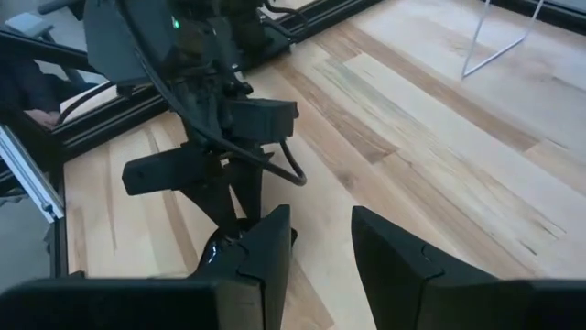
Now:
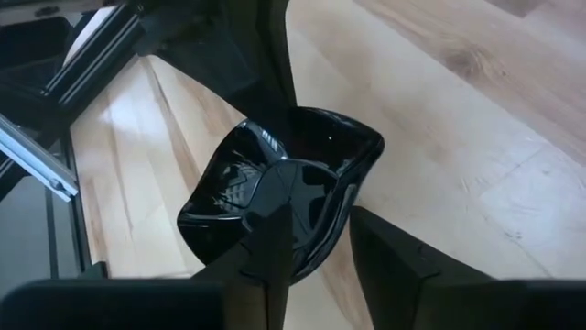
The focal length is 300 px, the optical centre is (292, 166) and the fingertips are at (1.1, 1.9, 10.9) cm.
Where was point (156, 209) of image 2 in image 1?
[140, 237]
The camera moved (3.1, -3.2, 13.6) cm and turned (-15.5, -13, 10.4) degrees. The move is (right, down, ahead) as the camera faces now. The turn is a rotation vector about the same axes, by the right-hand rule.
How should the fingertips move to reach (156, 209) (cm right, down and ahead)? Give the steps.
In image 1: (140, 237)
Lens distortion: small
Without the rotation = (140, 237) rotated by (15.5, 13, -10.4) degrees = (228, 170)
Shift in x = 228 - 156 = 72 px
Pixels from centre = 228 - 292 = -64 px
Depth = (focal length * move right - pixels from centre * move ahead) / shift = (300 * 3.1 - (-64) * 13.6) / 72 = (930 - (-870.4)) / 72 = 1800.4 / 72 = 25.0 cm
Right of the camera ~ -11.5 cm
Down from the camera ~ 3.6 cm
From the fingertips = (right, down, depth) - fingertips = (-11.5, 3.6, 25.0) - (1.1, 1.9, 10.9) = (-12.6, 1.7, 14.1) cm
Between the fingers? no
